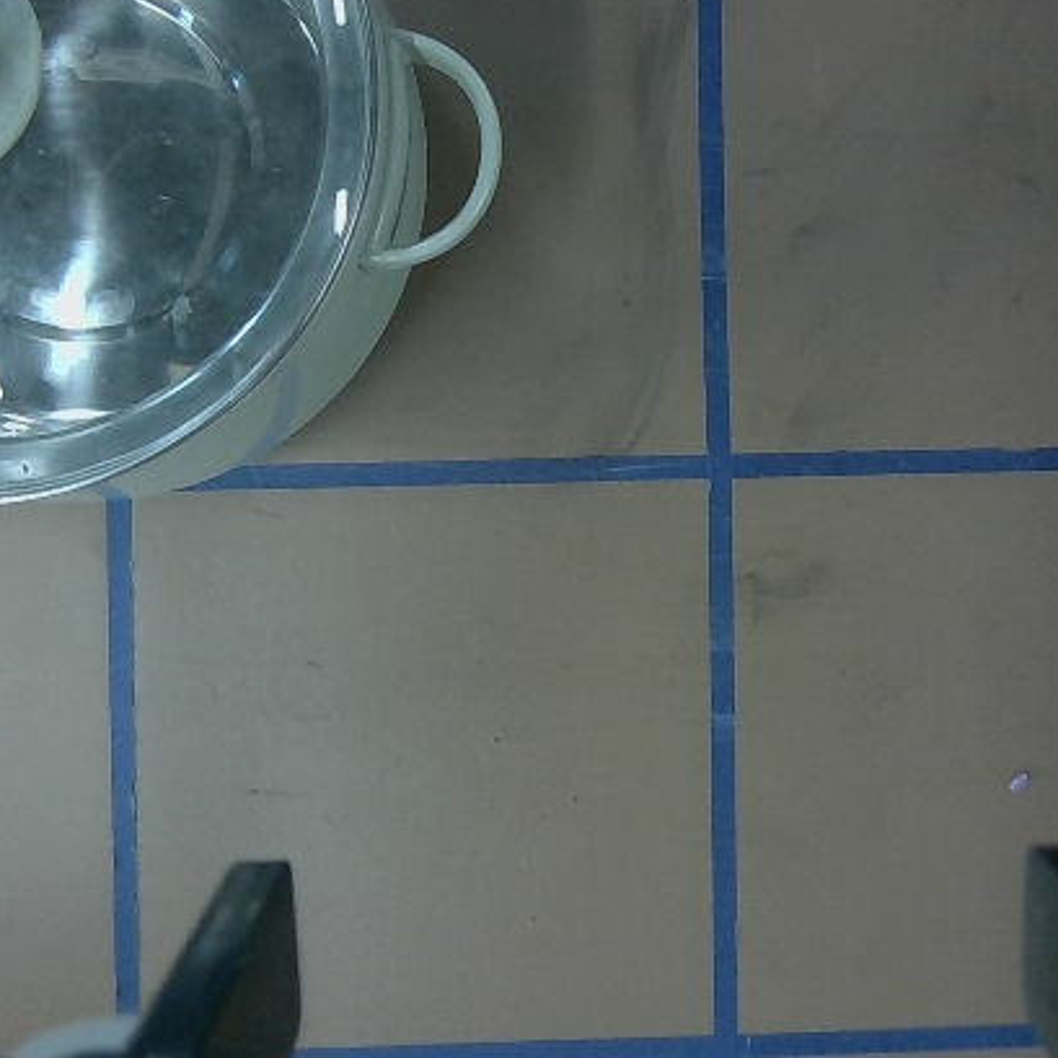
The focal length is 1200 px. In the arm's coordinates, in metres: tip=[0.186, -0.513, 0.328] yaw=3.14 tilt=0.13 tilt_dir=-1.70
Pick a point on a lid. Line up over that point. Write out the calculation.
Lid: pixel (71, 68)
Spot straight below the gripper: (583, 613)
Error right in the picture ≈ -0.165 m
Error up in the picture ≈ 0.190 m
Picture right, in the arm's axes = (cos(yaw), sin(yaw)) = (cos(3.14), sin(3.14)) = (-1.000, 0.002)
Picture up, in the arm's axes = (-sin(yaw), cos(yaw)) = (-0.002, -1.000)
Move = error right × picture right + error up × picture up = -0.165 × (-1.000, 0.002) + 0.190 × (-0.002, -1.000) = (0.165, -0.190) m
Goal = tip + move = (0.186, -0.513) + (0.165, -0.190) = (0.351, -0.703) m
Distance to move = √(0.165² + (-0.190)²) = 0.252 m
Lined up before moving (within 0.02 m)? 0.252 ≥ 0.02, so no
